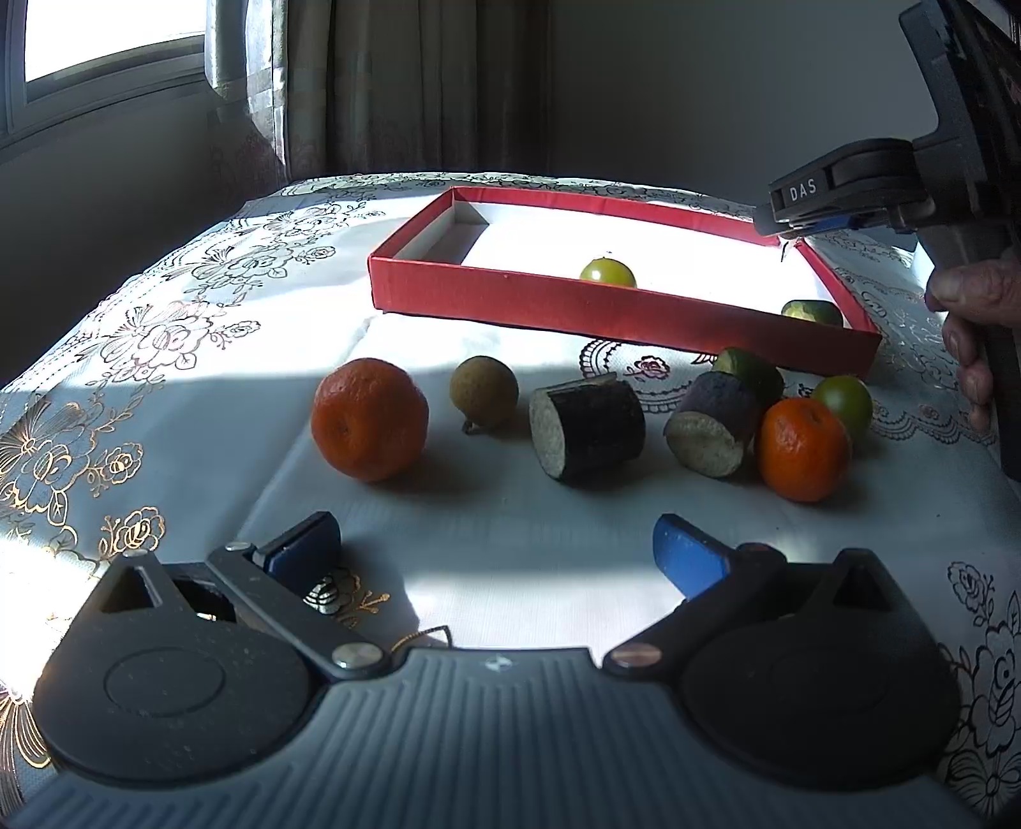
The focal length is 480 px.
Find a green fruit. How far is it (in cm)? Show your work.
Position in the image: (607, 271)
Endpoints: (585, 267), (634, 275)
Size in the image = √((634 - 585)² + (275 - 267)²) = 50 px
True size ≈ 2.9 cm
Distance from the camera = focal length × true size / size in the image = 480 × 2.9 / 50 = 27.8 cm
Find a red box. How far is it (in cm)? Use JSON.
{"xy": [494, 228], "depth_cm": 39.3}
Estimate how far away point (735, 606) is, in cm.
7.0
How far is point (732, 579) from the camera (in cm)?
8.0
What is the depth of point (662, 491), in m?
0.172
